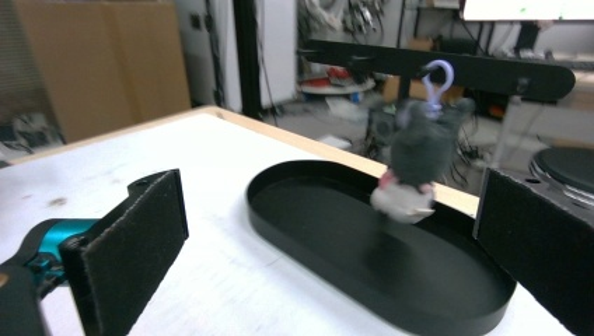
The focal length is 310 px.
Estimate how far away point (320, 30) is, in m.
2.902
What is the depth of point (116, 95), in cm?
177.4
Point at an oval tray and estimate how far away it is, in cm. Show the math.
Pixel: (418, 272)
Endpoints: (246, 191), (508, 303)
Size in pixels = √((508 - 246)² + (303 - 191)²) = 285 px
Real size ≈ 28.7 cm
Distance = focal length × real size / size in pixels = 310 × 28.7 / 285 = 31.2 cm
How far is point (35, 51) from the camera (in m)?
1.497
